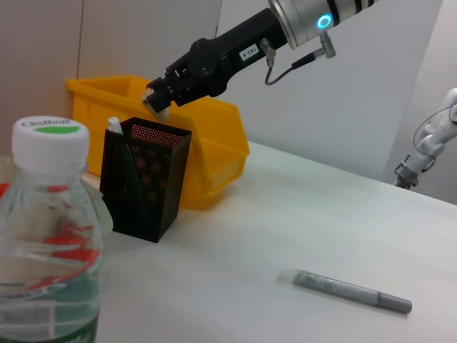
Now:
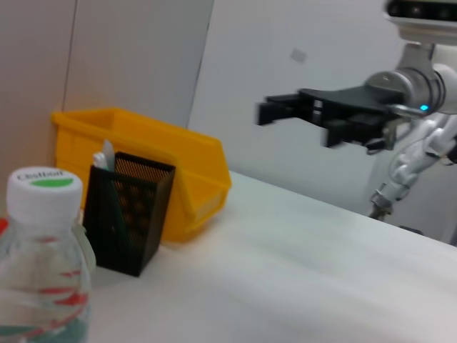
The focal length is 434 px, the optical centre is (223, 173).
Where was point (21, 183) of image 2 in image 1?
[24, 129]
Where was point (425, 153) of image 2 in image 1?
[452, 122]
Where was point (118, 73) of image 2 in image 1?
[133, 39]
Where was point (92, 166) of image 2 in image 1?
[106, 130]
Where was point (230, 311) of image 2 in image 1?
[250, 276]
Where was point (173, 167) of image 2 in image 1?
[189, 132]
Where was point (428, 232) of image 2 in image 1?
[453, 204]
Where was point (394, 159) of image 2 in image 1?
[419, 130]
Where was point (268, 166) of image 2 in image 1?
[288, 135]
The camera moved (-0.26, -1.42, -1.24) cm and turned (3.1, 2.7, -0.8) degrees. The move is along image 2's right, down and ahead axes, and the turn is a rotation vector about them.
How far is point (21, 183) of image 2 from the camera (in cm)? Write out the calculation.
In image 1: (24, 129)
Lens distortion: small
Without the rotation = (24, 129) rotated by (-3.1, -2.7, 0.8) degrees = (0, 149)
Parallax in y = 149 - 183 = -34 px
Pixels from centre = 149 - 173 = -24 px
Depth = (focal length * move down - pixels from centre * move ahead) / parallax = (434 * (-1.42) - (-24) * (-1.24)) / (-34) = (-616.28 - 29.76) / (-34) = -646.04 / (-34) = 19.0 cm
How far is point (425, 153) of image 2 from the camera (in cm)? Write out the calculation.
In image 1: (452, 122)
Lens distortion: small
Without the rotation = (452, 122) rotated by (-3.1, -2.7, 0.8) degrees = (426, 150)
Parallax in y = 150 - 153 = -3 px, too small to triangulate
Estimated depth: about 194.4 cm
